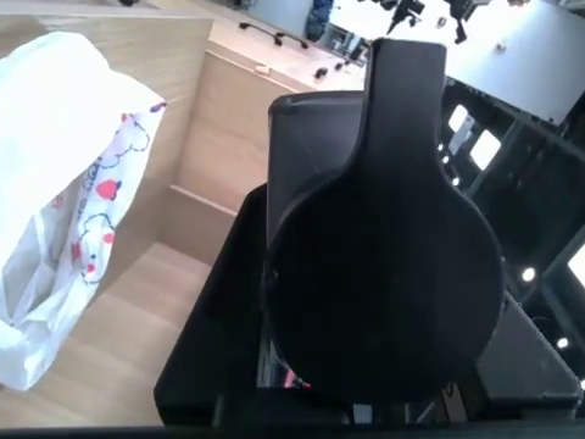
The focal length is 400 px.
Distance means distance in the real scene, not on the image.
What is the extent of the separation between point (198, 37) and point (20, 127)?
427 millimetres

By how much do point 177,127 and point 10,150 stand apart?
0.45 meters

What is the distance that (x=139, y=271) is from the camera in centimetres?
78.1

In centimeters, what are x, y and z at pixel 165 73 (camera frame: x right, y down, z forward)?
(-19.1, -21.9, 59.5)

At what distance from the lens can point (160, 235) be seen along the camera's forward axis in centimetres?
85.7

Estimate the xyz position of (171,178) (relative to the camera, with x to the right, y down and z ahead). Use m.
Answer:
(-0.242, -0.082, 0.798)

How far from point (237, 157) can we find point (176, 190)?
5.61 inches

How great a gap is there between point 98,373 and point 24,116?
43.9 cm

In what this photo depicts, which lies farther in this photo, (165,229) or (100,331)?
(165,229)

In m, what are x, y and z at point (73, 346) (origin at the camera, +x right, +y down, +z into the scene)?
(-0.334, 0.195, 0.610)

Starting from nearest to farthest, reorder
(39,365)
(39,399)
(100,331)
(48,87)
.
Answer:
(48,87) → (39,365) → (39,399) → (100,331)

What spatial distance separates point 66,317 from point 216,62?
48.5 centimetres

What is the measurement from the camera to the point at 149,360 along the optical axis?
0.64 m

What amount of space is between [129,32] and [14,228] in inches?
10.70

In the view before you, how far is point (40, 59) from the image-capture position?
0.31 m

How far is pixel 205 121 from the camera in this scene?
2.490 ft

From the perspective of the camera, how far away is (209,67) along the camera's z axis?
721 mm

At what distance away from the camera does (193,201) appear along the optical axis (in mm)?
804

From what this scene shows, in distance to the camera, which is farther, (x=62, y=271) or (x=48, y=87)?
(x=62, y=271)

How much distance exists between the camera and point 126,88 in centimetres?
35.6

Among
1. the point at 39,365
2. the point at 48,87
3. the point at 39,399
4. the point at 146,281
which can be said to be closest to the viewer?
the point at 48,87

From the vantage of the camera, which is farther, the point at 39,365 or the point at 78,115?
the point at 39,365

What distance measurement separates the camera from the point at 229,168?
789 mm
